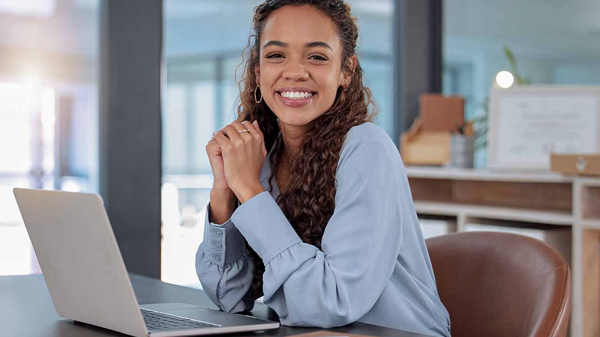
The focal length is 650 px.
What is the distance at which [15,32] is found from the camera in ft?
7.29

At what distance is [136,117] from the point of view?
93.7 inches

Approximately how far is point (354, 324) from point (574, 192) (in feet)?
4.73

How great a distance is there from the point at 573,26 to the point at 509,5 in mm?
335

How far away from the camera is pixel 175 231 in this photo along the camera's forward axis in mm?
2578

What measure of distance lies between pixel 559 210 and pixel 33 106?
202 centimetres

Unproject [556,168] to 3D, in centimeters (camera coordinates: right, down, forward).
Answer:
(87, 0, 220)

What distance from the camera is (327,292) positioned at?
105 cm

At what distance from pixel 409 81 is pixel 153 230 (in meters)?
1.54

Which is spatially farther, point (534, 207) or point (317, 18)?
point (534, 207)

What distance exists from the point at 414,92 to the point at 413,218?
2.08 meters

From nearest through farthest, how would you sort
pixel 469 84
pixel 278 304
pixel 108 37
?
pixel 278 304 → pixel 108 37 → pixel 469 84

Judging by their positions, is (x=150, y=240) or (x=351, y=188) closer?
(x=351, y=188)

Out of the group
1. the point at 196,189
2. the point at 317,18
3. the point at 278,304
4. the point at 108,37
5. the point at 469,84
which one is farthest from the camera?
the point at 469,84

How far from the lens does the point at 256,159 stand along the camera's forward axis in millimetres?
1245

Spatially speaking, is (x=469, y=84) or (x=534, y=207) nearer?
(x=534, y=207)

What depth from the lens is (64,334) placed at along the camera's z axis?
0.99 m

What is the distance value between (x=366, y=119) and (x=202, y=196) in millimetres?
1511

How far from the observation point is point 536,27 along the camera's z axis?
3343mm

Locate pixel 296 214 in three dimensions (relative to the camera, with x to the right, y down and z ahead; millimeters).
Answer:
(-8, 93, 1304)

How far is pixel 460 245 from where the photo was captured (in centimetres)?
153

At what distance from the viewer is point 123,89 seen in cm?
235

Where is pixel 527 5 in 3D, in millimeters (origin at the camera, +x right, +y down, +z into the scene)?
(1184, -848, 3365)
